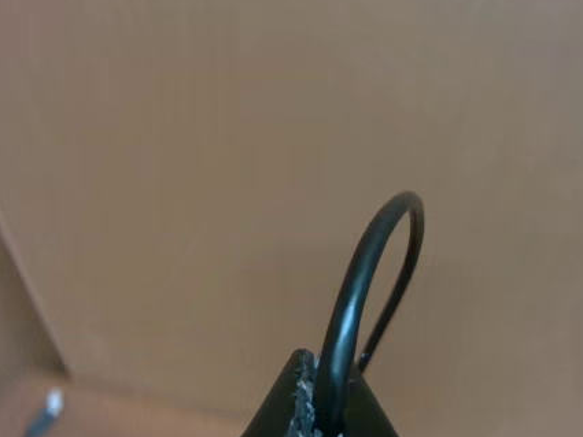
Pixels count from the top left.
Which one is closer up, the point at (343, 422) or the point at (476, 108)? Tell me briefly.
Should be the point at (343, 422).
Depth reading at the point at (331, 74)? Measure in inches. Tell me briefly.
9.5 in from the camera.
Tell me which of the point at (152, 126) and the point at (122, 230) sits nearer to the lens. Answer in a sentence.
Pretty sure it's the point at (152, 126).
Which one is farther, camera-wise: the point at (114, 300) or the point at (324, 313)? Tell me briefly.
The point at (114, 300), by depth.
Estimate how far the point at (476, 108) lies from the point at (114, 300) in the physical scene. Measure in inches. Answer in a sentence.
I'd say 13.6 in.
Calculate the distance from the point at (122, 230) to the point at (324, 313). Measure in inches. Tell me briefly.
Best guess: 6.7 in.
